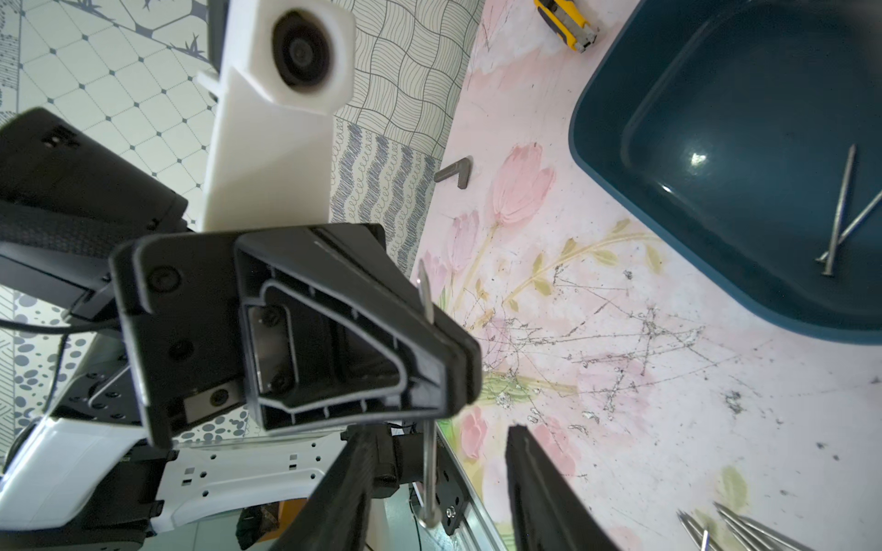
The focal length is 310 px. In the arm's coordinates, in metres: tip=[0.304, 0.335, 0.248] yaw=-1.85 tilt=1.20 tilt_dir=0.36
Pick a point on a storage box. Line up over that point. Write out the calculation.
Storage box: at (586, 157)
Spot straight below the gripper: (722, 423)
Gap right in the picture ≈ -0.022 m
Gap up in the picture ≈ 0.197 m
Picture right, in the arm's axes = (cos(yaw), sin(yaw)) = (cos(-1.85), sin(-1.85)) = (-0.276, -0.961)
Picture up, in the arm's axes = (-sin(yaw), cos(yaw)) = (0.961, -0.276)
Move = gap right · picture right + gap up · picture up = -0.022 · (-0.276, -0.961) + 0.197 · (0.961, -0.276) = (0.195, -0.033) m
Target = tip + move = (0.304, 0.335) + (0.195, -0.033) = (0.499, 0.302) m
Distance to move = √(0.195² + (-0.033)²) = 0.198 m
Already lined up (within 0.02 m)? 0.198 ≥ 0.02, so no
